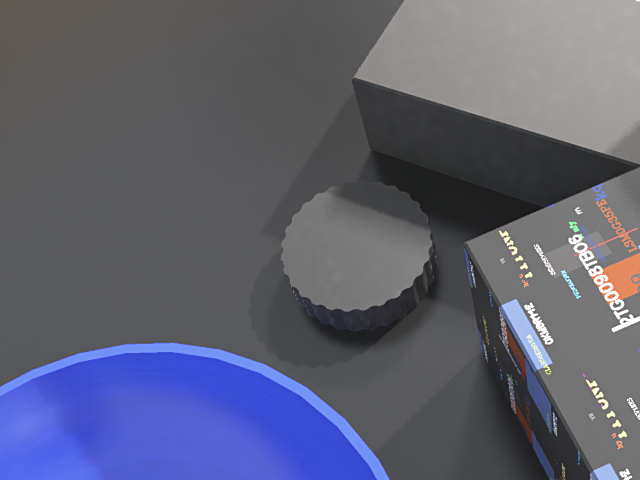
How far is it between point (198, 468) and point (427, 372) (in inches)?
3.22

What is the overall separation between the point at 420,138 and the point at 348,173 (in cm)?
3.6

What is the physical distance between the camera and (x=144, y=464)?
33.7 cm

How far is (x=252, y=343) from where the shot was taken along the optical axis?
36.7 cm

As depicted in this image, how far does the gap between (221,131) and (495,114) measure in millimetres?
125

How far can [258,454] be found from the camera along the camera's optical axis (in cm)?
32.3

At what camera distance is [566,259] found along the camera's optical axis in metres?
0.281

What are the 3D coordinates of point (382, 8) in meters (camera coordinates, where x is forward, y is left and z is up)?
(0.441, -0.027, 0.098)

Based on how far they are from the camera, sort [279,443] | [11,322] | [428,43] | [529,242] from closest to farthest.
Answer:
1. [529,242]
2. [279,443]
3. [428,43]
4. [11,322]

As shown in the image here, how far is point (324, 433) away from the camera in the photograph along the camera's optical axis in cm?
30.3

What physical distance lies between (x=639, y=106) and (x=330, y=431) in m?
0.145

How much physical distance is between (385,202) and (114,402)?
0.117m

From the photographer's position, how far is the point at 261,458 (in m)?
0.323

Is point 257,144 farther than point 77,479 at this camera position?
Yes

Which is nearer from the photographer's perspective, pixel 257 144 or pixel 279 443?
pixel 279 443

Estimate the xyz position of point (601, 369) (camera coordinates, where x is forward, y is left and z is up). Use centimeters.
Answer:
(26.2, -7.1, -3.3)

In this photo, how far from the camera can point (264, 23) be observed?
45.1 cm

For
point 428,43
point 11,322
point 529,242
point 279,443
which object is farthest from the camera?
point 11,322

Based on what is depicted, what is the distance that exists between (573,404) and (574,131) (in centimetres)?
10.9

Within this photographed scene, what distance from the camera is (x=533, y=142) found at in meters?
0.342

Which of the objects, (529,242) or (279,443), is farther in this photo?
(279,443)

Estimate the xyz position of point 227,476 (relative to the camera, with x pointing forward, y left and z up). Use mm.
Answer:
(329, 29, -75)

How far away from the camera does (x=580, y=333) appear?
0.269 meters
